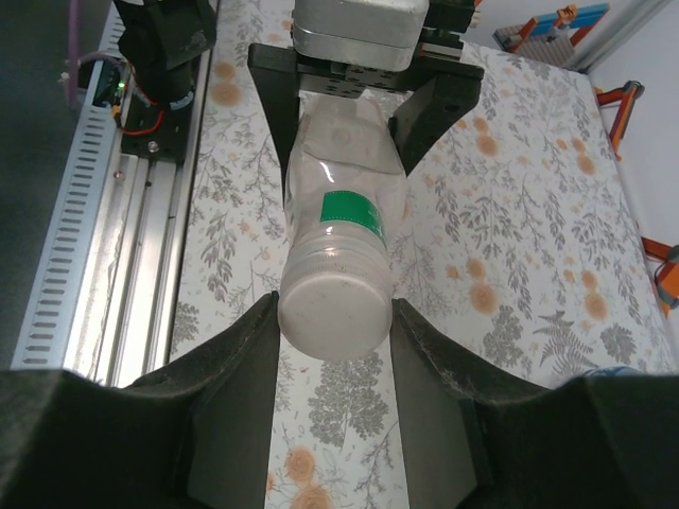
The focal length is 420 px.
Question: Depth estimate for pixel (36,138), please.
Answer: 45.7 cm, roughly.

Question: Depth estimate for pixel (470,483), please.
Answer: 6.5 cm, roughly.

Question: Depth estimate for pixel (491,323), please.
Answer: 54.6 cm, roughly.

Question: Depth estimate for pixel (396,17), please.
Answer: 13.0 cm, roughly.

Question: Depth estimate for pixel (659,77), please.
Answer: 73.2 cm, roughly.

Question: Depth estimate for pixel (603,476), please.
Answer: 3.5 cm, roughly.

